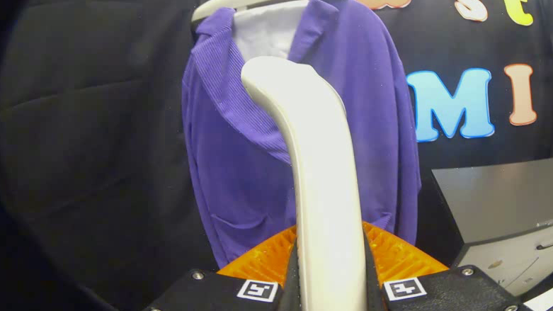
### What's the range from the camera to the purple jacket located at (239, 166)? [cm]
About 34.6 cm from the camera.

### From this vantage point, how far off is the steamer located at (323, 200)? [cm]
Depth: 10.4 cm.

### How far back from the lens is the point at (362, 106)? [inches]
Roughly 10.4 in.

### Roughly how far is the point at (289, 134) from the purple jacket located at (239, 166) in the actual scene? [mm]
That's roughly 236 mm.

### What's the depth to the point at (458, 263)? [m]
Around 0.262 m.

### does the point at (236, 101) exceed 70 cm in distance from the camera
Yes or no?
no

